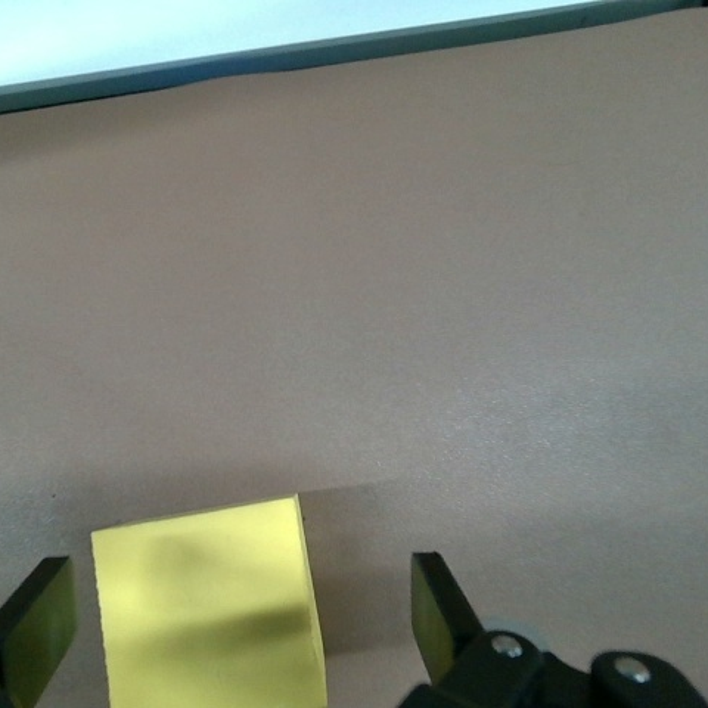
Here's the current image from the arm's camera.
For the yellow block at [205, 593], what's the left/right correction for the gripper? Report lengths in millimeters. Something like 12 mm left.
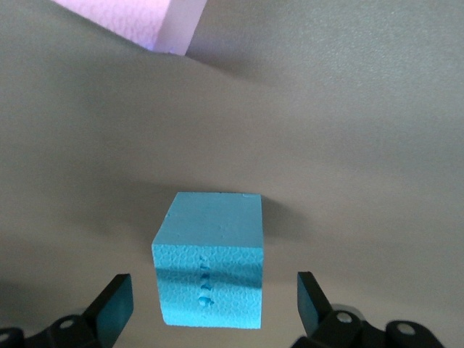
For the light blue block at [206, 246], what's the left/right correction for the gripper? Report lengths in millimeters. Something like 3 mm left.
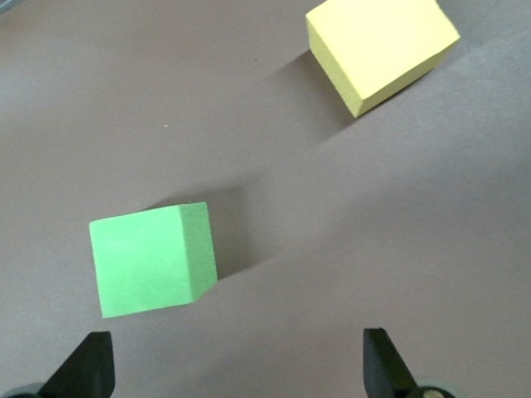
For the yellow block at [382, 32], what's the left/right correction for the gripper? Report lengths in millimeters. Something like 76 mm right.
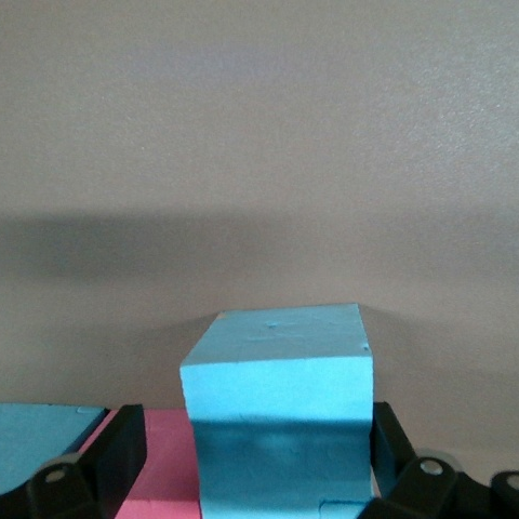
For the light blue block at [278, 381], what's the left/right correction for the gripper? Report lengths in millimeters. Something like 9 mm right.
